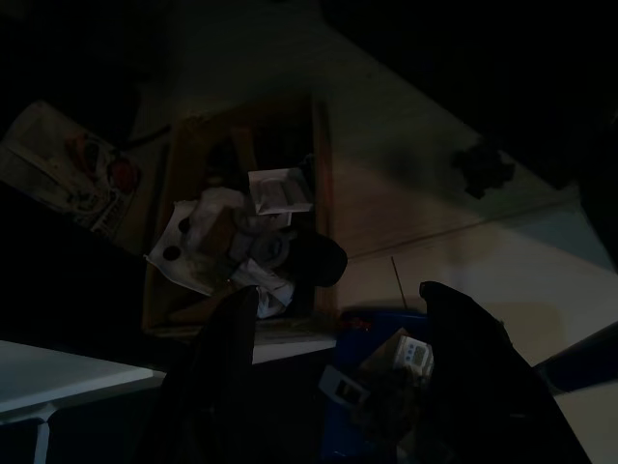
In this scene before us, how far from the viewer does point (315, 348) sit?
0.683m

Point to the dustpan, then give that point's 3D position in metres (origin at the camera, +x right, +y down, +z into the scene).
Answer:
(381, 333), at (0.125, 0.170, 0.644)

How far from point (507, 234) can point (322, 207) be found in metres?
0.321

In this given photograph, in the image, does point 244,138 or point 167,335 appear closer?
point 167,335

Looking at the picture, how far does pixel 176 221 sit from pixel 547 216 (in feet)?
2.067

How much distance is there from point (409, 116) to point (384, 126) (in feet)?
0.182

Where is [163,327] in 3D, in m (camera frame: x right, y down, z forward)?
(-0.219, 0.151, 0.615)

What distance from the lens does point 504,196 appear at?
27.27 inches

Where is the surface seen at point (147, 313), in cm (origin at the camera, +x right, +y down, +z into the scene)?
(-24.5, 13.1, 61.6)

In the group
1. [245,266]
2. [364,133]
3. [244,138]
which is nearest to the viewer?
[245,266]

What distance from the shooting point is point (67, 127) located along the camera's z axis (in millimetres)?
863

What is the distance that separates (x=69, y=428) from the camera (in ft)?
2.542

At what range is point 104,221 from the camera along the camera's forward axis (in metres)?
0.887

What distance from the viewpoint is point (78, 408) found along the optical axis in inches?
31.21

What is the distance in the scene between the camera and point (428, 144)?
790 mm

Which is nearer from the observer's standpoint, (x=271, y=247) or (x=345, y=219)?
(x=271, y=247)

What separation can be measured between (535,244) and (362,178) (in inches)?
13.02

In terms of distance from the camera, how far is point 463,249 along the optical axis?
0.677 m
